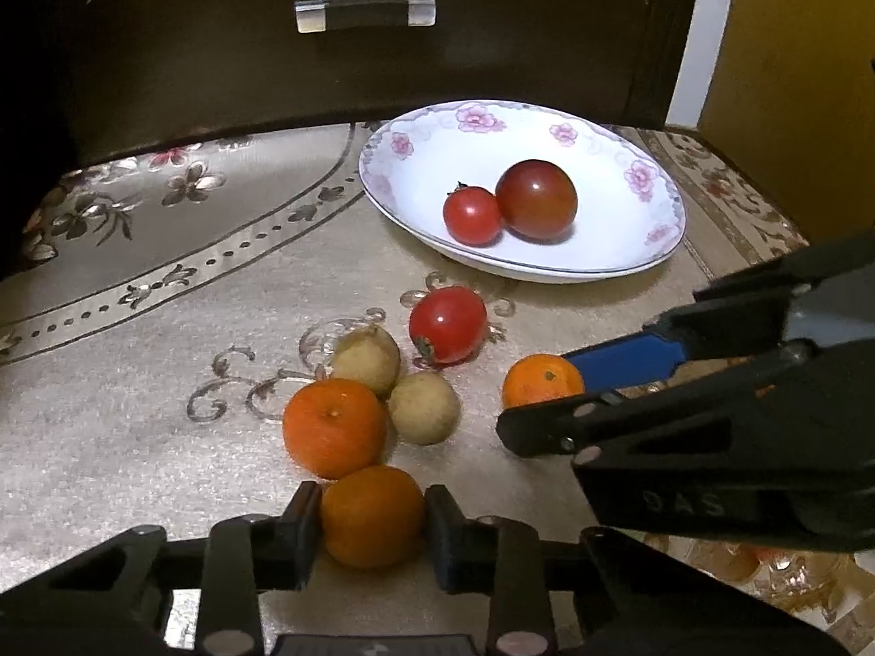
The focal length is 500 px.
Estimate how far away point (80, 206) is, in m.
0.282
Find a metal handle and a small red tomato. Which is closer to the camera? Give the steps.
Metal handle: at (352, 11), depth ≈ 24.6 cm
Small red tomato: at (449, 321), depth ≈ 18.9 cm
Compare the depths: 18.9 < 24.6
Answer: small red tomato
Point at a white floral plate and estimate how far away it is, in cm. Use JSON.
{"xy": [628, 227], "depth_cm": 24.2}
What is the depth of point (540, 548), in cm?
9.0
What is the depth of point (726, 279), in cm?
14.0
